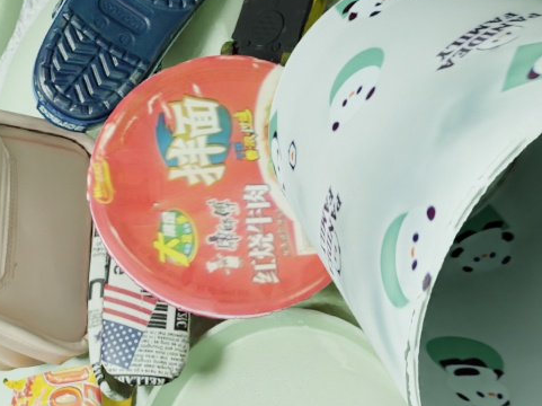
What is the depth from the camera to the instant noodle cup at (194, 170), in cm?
71.7
